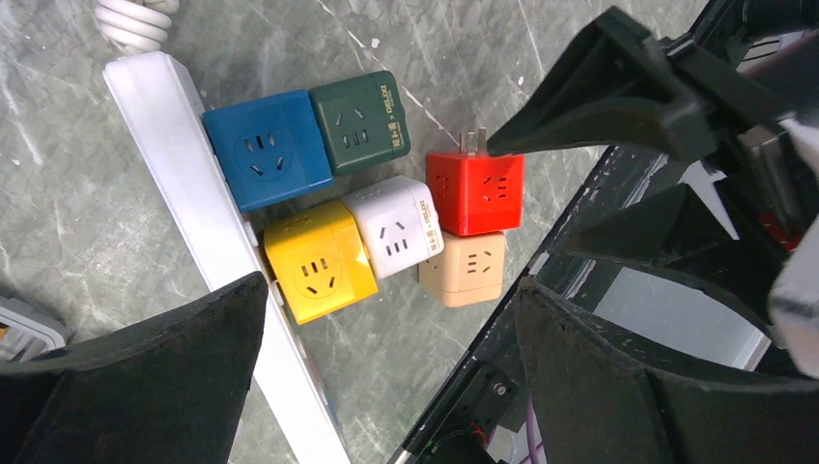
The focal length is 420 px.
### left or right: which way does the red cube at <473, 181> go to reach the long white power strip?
left

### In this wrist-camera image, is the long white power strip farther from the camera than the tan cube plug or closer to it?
closer

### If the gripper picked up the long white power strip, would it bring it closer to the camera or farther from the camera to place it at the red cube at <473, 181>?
farther

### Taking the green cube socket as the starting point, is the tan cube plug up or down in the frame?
down

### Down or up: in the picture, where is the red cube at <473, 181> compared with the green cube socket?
down

